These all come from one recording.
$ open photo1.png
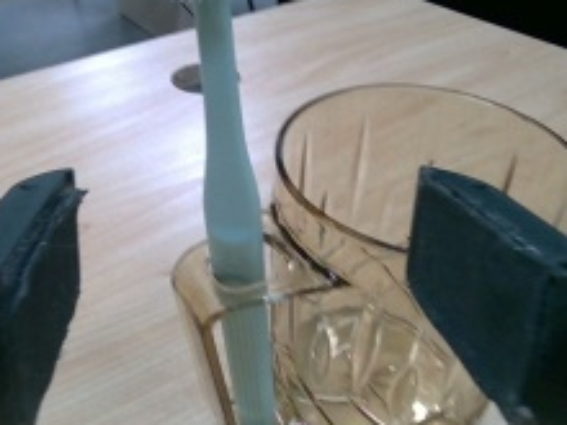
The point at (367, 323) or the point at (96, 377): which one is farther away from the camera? point at (96, 377)
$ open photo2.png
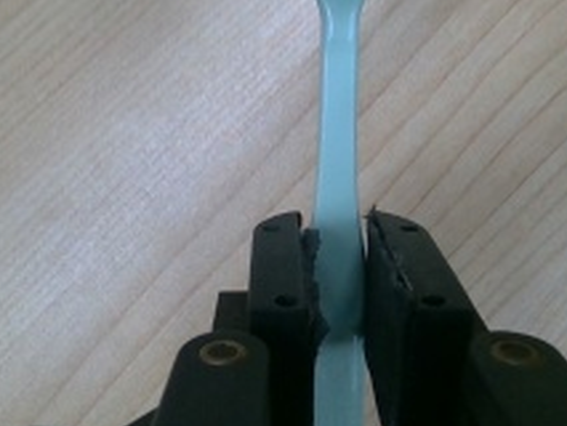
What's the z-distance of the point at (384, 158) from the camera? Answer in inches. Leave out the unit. 6.3
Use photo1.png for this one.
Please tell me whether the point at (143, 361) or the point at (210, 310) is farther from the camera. point at (143, 361)
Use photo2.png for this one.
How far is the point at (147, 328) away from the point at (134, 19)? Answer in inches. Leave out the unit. 3.4
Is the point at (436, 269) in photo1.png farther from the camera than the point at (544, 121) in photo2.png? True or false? false
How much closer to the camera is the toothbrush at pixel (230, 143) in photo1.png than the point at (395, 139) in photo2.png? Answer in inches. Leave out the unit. 2.0
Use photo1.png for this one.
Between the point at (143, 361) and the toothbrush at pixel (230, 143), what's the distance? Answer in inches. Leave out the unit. 5.3
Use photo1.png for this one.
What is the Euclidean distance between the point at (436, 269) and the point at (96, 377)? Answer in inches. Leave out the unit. 6.0
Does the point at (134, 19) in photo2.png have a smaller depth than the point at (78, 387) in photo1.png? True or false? true
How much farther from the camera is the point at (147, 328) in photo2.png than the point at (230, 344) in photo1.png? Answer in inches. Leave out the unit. 1.0
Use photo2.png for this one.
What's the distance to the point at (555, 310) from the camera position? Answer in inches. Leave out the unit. 6.3
